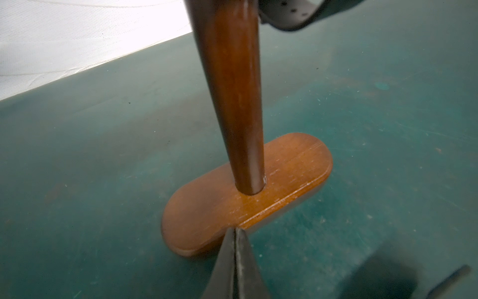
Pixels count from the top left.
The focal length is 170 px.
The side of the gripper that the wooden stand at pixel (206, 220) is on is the left.
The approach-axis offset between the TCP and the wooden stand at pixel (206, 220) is 1 centimetre.
